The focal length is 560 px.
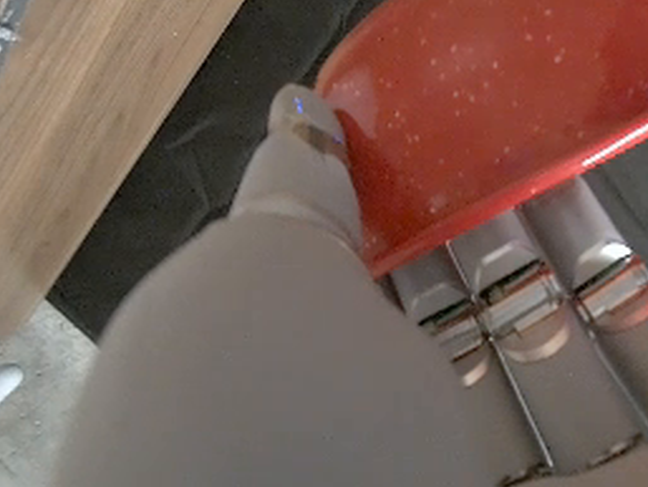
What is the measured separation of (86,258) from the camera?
3.036ft

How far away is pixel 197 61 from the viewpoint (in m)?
0.648

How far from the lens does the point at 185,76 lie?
0.659 metres

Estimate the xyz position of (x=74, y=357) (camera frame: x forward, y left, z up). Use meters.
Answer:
(1.012, 0.396, -0.180)

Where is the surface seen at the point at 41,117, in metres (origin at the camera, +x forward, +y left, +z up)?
(0.540, 0.222, 0.088)

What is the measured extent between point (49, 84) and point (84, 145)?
0.126 metres

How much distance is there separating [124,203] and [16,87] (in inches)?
14.52

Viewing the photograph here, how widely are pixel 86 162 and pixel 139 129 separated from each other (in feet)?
0.211

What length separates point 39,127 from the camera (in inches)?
21.69

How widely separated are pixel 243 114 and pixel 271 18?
0.351 ft

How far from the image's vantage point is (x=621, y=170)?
520mm

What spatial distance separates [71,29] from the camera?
0.472 m

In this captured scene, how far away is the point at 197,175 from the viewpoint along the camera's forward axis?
770 mm

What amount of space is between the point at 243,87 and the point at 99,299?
0.439m

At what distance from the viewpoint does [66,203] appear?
715 mm

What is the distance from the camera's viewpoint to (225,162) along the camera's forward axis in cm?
74.2

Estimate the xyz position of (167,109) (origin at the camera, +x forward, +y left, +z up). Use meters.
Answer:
(0.701, 0.163, 0.129)
